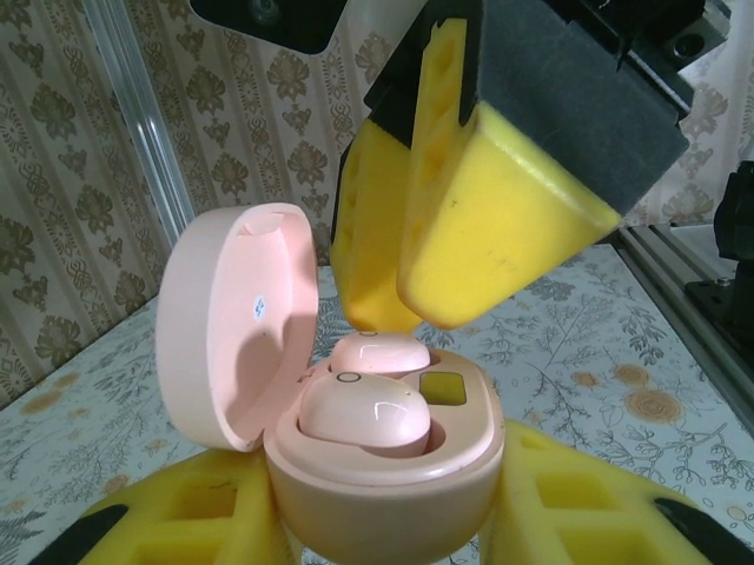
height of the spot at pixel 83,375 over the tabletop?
approx. 0.0 centimetres

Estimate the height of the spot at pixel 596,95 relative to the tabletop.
approx. 25.5 centimetres

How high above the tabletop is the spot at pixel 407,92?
approx. 25.9 centimetres

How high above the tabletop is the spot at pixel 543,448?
approx. 20.6 centimetres

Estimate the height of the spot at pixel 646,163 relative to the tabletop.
approx. 24.1 centimetres

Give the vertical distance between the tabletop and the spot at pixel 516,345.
approx. 0.0 centimetres

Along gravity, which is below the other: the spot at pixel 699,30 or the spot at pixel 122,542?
the spot at pixel 122,542

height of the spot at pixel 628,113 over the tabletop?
approx. 25.0 centimetres

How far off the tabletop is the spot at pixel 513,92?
approx. 25.8 centimetres

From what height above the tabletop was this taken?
approx. 26.4 centimetres

